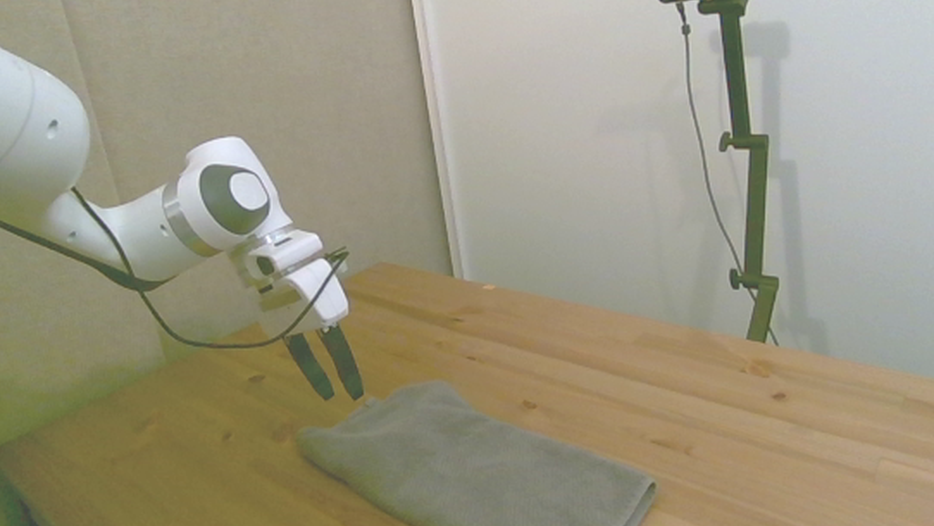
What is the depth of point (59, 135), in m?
0.528
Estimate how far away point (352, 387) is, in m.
0.813
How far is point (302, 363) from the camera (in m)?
0.878
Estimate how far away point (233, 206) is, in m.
0.719
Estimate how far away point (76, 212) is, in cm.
66.9
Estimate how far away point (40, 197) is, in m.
0.553
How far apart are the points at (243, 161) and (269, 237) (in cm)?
9.5
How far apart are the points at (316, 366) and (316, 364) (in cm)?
0.2
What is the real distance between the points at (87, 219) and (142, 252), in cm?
6.4
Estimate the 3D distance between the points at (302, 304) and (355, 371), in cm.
10.7
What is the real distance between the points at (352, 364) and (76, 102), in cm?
42.2
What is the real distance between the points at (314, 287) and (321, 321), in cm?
4.0
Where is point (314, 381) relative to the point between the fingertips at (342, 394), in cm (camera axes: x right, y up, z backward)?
-4.1, 0.8, -2.3
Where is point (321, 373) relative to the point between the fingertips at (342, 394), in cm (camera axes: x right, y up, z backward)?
-3.4, 1.7, -3.2
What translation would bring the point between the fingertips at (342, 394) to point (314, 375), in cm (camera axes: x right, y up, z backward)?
-4.1, 1.7, -2.6
